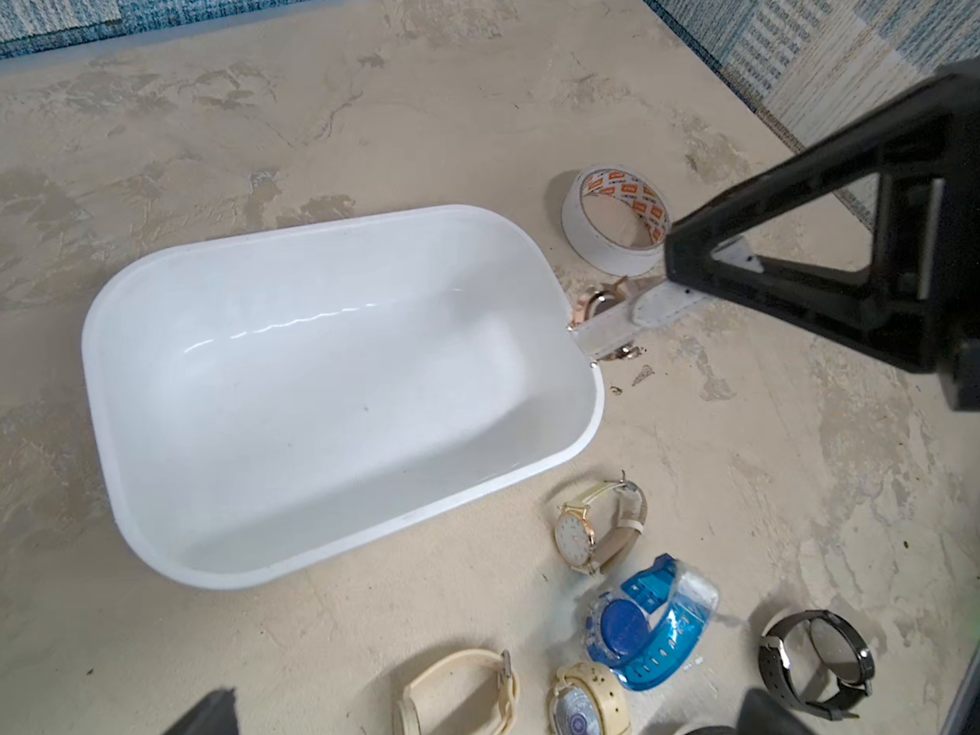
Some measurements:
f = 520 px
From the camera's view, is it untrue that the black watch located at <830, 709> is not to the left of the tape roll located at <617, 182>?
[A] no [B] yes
A
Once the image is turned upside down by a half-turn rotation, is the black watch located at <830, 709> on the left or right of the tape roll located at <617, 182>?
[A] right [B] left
B
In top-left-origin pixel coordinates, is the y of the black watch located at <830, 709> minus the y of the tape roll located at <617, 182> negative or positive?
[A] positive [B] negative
A
